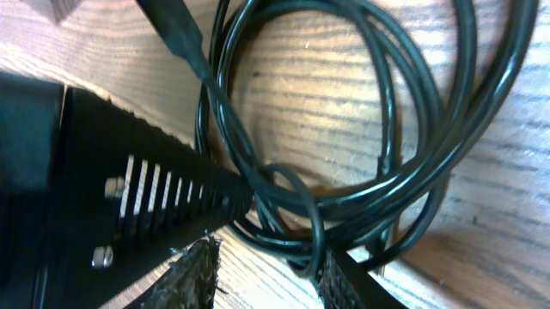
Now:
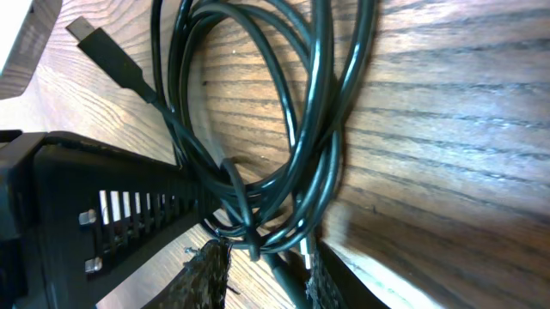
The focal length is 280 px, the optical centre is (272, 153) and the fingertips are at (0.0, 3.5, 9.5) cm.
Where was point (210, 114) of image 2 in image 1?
[256, 108]
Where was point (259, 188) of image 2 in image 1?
[332, 200]
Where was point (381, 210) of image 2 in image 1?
[483, 222]
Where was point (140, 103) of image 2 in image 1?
[145, 89]
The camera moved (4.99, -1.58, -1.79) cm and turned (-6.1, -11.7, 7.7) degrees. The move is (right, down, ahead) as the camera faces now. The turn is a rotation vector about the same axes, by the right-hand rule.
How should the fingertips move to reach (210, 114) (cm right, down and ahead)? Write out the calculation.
Match in image 1: (256, 108)
Lens distortion: small
With the camera's turn undone = (256, 108) rotated by (6.1, 11.7, -7.7) degrees = (305, 75)
Disparity in x = 305 − 210 = 95 px
Pixels from centre = 305 − 272 = 33 px
Depth = (focal length × move right − pixels from centre × move ahead) ÷ disparity = (280 × 4.99 − 33 × (-1.79)) ÷ 95 = (1397.2 − (-59.07)) ÷ 95 = 1456.27 ÷ 95 = 15.3 cm
Right of the camera = (x − centre x) × depth ÷ focal length = (210 − 272) × 15.3 ÷ 280 = -3.4 cm
Down from the camera = (y − centre y) × depth ÷ focal length = (114 − 153) × 15.3 ÷ 280 = -2.1 cm
From the fingertips = (right, down, depth) − fingertips = (-3.4, -2.1, 15.3) − (0.0, 3.5, 9.5) = (-3.4, -5.6, 5.8) cm
If I closed now, would that point be between the fingertips? no
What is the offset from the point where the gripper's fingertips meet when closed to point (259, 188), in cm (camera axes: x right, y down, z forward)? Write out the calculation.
Match in image 1: (332, 200)
Lens distortion: small
With the camera's turn undone = (332, 200) rotated by (6.1, 11.7, -7.7) degrees = (399, 159)
Disparity in x = 399 − 259 = 140 px
Pixels from centre = 399 − 272 = 127 px
Depth = (focal length × move right − pixels from centre × move ahead) ÷ disparity = (280 × 4.99 − 127 × (-1.79)) ÷ 140 = (1397.2 − (-227.33)) ÷ 140 = 1624.53 ÷ 140 = 11.6 cm
Right of the camera = (x − centre x) × depth ÷ focal length = (259 − 272) × 11.6 ÷ 280 = -0.5 cm
Down from the camera = (y − centre y) × depth ÷ focal length = (188 − 153) × 11.6 ÷ 280 = 1.4 cm
From the fingertips = (right, down, depth) − fingertips = (-0.5, 1.4, 11.6) − (0.0, 3.5, 9.5) = (-0.5, -2.1, 2.1) cm
If I closed now, would that point be between the fingertips? no
